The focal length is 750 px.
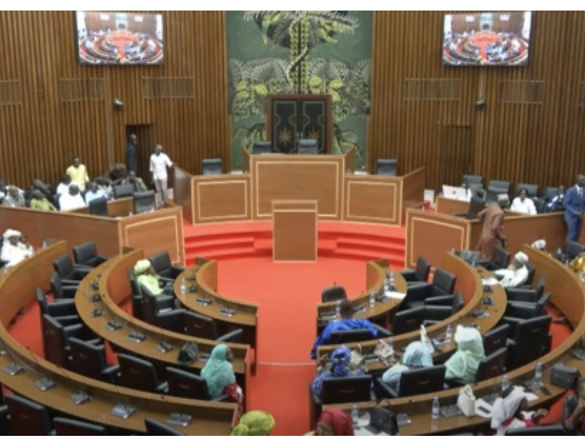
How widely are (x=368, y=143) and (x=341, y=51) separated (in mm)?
2129

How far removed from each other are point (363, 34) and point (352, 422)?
12074 millimetres

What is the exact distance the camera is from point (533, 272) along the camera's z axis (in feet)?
31.9

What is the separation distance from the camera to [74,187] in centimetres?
1302

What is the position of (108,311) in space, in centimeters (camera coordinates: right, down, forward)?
(-203, 101, 828)

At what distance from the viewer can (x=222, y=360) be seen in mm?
6458

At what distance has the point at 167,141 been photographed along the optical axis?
642 inches

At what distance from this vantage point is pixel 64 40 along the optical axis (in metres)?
14.6

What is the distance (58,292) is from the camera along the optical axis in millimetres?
9059

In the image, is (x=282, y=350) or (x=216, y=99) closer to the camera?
(x=282, y=350)

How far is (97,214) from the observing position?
1245 cm

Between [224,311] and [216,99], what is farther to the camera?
[216,99]

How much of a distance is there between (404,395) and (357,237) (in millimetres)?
7023

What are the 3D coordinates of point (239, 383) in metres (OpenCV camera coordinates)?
(-0.50, 1.56, 7.11)

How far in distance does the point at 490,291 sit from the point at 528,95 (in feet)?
23.5

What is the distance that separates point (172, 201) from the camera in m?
15.0

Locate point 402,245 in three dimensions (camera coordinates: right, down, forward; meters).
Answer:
(1.88, 0.45, 12.85)

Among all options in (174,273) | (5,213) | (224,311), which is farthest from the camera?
(5,213)

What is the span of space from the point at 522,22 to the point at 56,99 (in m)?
9.17

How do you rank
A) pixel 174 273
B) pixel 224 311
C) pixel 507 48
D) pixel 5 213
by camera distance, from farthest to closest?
pixel 507 48 → pixel 5 213 → pixel 174 273 → pixel 224 311

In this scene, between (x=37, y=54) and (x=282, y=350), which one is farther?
(x=37, y=54)

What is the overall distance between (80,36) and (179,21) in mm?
2163

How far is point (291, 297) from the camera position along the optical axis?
10.7 metres
